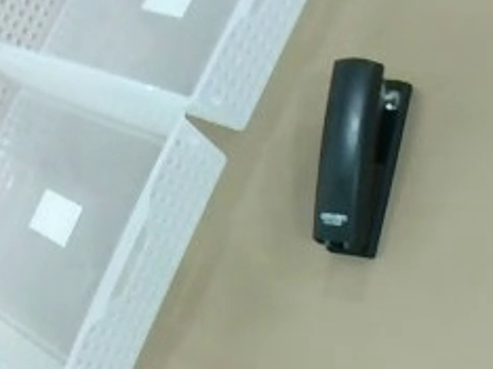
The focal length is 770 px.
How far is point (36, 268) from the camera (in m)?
0.598
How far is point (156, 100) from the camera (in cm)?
49.5
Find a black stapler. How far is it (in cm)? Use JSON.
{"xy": [367, 106], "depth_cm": 44.8}
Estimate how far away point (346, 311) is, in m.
0.473
